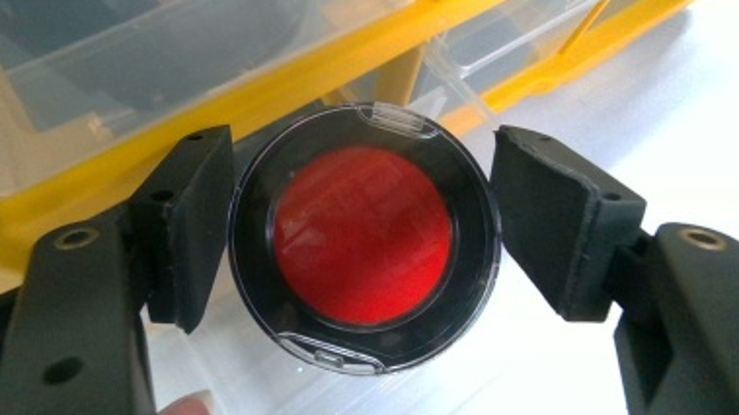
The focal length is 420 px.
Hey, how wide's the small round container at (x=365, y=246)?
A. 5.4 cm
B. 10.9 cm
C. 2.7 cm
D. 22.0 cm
A
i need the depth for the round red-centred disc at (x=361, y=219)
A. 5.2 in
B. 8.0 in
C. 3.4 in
C
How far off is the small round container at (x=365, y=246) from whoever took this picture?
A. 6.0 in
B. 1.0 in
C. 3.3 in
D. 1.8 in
C
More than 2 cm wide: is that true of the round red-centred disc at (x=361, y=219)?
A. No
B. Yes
B
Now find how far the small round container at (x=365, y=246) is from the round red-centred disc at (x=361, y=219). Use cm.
0.6 cm
